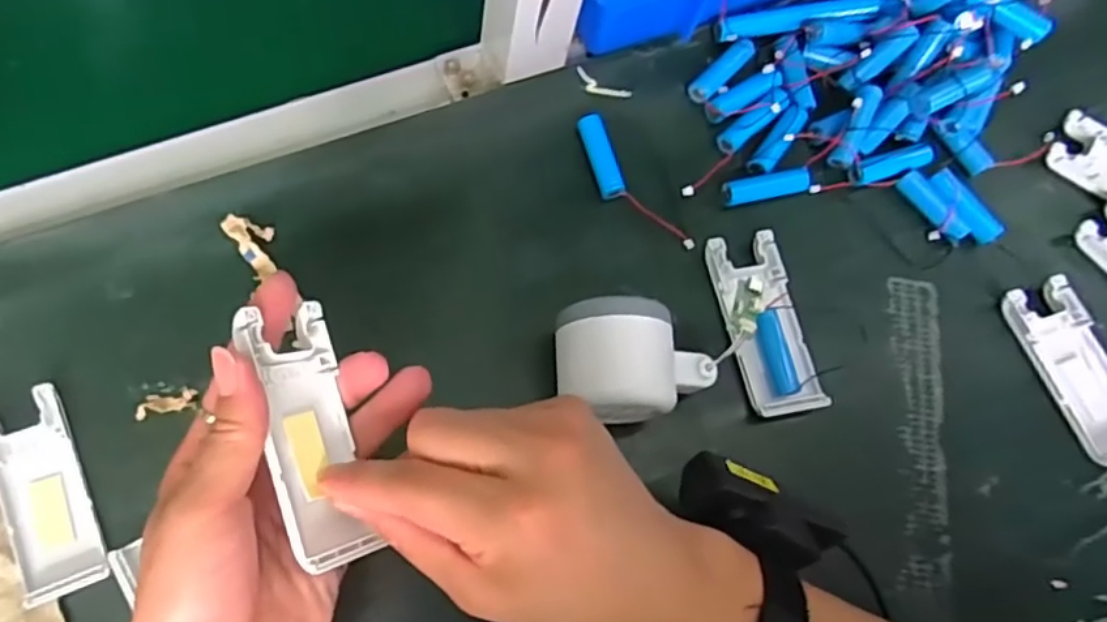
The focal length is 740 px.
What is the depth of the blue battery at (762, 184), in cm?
42.9
